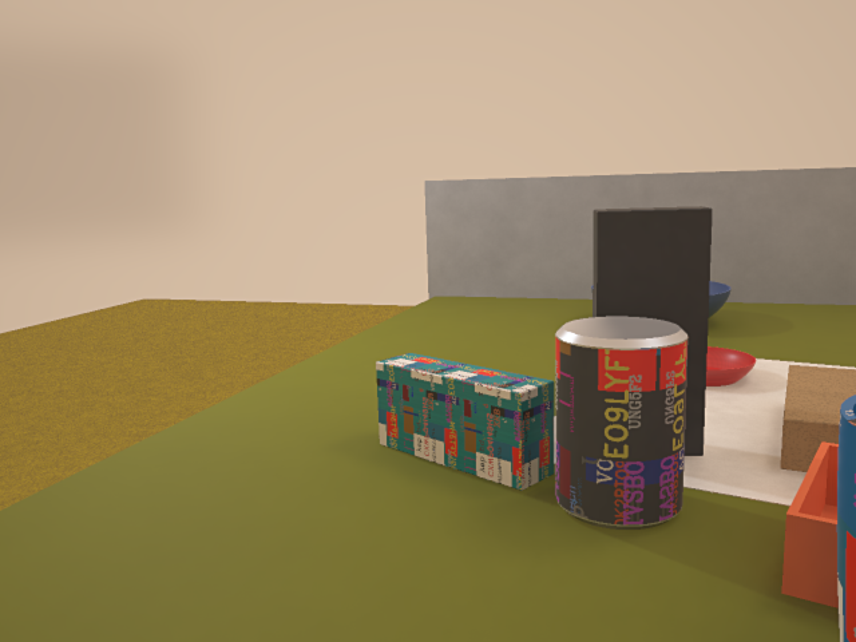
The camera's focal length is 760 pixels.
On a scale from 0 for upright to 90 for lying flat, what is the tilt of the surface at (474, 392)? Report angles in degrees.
0
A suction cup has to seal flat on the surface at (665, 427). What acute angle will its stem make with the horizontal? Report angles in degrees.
0
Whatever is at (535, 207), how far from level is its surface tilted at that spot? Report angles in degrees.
90
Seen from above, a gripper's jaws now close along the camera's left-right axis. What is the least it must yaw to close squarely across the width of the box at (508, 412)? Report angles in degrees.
46
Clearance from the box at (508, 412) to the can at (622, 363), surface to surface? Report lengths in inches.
0.8
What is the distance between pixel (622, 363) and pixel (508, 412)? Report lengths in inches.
3.9
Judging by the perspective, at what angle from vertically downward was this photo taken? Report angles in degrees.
79
